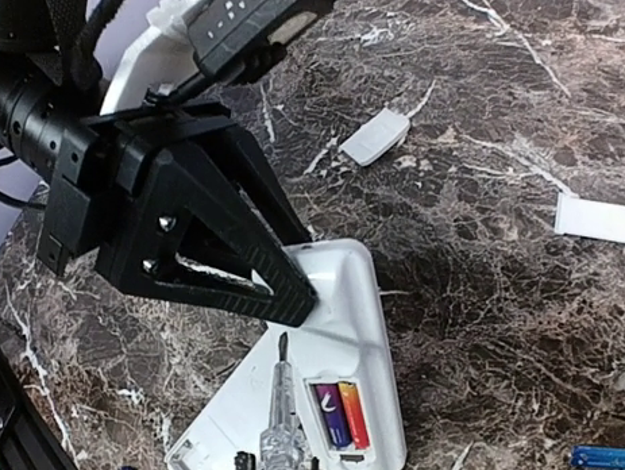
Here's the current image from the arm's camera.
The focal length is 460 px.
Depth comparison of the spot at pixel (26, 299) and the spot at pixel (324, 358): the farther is the spot at pixel (26, 299).
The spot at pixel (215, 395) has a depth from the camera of 27.1 centimetres.
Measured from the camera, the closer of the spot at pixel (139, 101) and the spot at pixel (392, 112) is the spot at pixel (139, 101).
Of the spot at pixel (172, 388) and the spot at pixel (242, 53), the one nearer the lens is the spot at pixel (242, 53).
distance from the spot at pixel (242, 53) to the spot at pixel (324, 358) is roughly 12.4 centimetres
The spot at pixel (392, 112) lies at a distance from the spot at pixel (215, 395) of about 23.9 centimetres.
